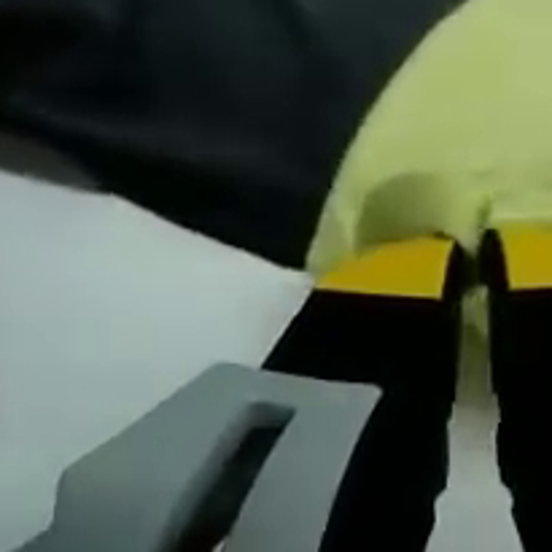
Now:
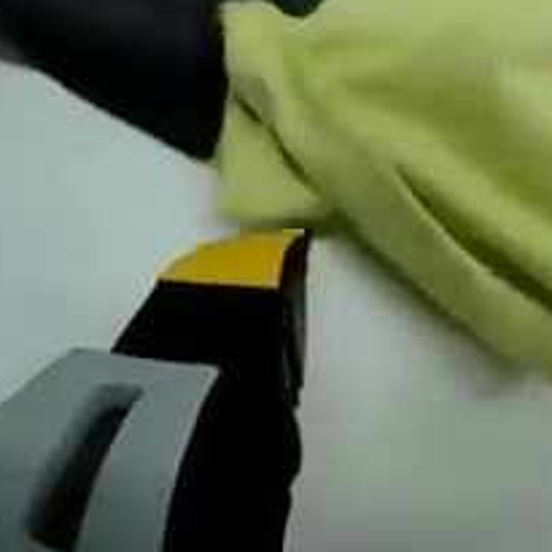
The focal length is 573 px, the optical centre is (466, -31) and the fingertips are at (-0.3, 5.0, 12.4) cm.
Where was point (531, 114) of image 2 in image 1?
[546, 212]
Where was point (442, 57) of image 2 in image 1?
[468, 163]
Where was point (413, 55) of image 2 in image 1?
[444, 164]
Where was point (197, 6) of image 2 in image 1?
[253, 125]
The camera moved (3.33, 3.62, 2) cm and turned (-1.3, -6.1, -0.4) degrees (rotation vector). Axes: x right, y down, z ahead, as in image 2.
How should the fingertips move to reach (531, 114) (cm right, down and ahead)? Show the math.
Match in image 1: (546, 212)
Lens distortion: too large to triangulate
Depth by eye ≈ 14.3 cm
Right of the camera = (x - centre x) * depth / focal length = (531 - 466) * 14.3 / 573 = 1.6 cm
Down from the camera = (y - centre y) * depth / focal length = (114 - (-31)) * 14.3 / 573 = 3.6 cm
Offset = (right, down, depth) - fingertips = (1.6, 3.6, 14.3) - (-0.3, 5.0, 12.4) = (1.9, -1.4, 1.9) cm
Between the fingers? no
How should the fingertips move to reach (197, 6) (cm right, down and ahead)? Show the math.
Match in image 1: (253, 125)
Lens distortion: large, but it mostly cancels out here
With the camera's turn undone = (253, 125) rotated by (1.3, 6.1, 0.4) degrees = (320, 105)
Parallax in x = 320 - 197 = 123 px
Pixels from centre = 320 - 466 = -146 px
Depth = (focal length * move right - pixels from centre * move ahead) / parallax = (573 * 3.33 - (-146) * 2) / 123 = (1908.09 - (-292)) / 123 = 2200.09 / 123 = 17.9 cm
Right of the camera ≈ -9.1 cm
Down from the camera ≈ 1.3 cm
Offset = (right, down, depth) - fingertips = (-9.1, 1.3, 17.9) - (-0.3, 5.0, 12.4) = (-8.8, -3.7, 5.5) cm
Between the fingers? no
